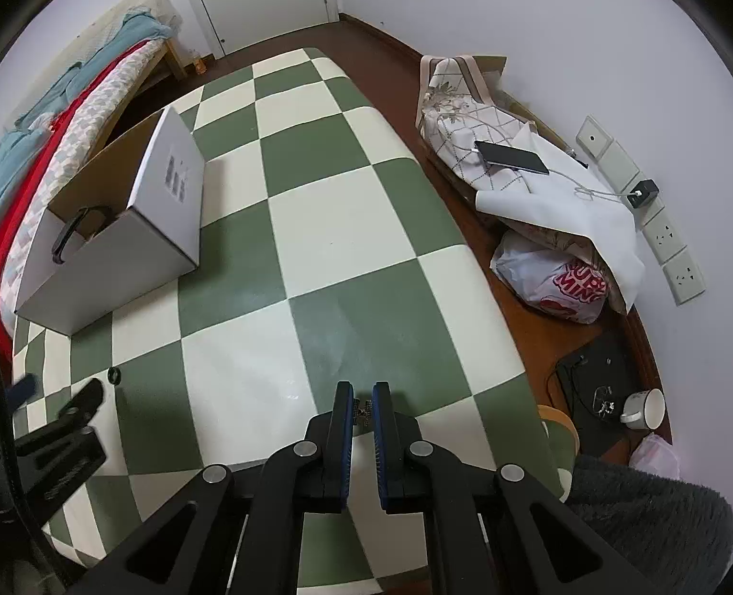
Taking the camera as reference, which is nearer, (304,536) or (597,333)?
(304,536)

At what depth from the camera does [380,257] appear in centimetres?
16.5

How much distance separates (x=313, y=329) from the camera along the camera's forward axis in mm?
153

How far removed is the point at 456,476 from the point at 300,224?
0.529 ft

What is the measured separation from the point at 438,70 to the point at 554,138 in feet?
1.044

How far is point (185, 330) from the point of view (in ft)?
0.520

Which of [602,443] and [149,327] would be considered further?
[602,443]

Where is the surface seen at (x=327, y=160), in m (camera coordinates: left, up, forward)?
(0.028, 0.100, 0.199)

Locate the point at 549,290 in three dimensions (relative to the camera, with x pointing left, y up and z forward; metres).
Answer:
(-0.346, 0.019, 0.486)

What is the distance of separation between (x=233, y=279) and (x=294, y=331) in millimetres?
55

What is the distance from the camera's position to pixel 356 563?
0.104 m

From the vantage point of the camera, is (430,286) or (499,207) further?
(499,207)

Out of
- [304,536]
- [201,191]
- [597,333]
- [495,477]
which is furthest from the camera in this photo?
[597,333]

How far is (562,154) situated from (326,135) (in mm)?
583

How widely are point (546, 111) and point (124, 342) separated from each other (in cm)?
90.1

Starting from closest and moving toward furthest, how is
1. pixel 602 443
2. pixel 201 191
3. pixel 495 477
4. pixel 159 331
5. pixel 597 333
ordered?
pixel 495 477
pixel 159 331
pixel 201 191
pixel 602 443
pixel 597 333

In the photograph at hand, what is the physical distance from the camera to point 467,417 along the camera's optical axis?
0.427ft

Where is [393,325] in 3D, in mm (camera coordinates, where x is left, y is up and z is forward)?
(-14, -14, 150)

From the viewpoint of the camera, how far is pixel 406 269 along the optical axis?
0.161 m

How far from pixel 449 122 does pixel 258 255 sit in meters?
0.563

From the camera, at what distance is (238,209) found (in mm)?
189

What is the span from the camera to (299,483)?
2.38 inches

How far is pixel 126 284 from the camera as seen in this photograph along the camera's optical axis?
154 mm
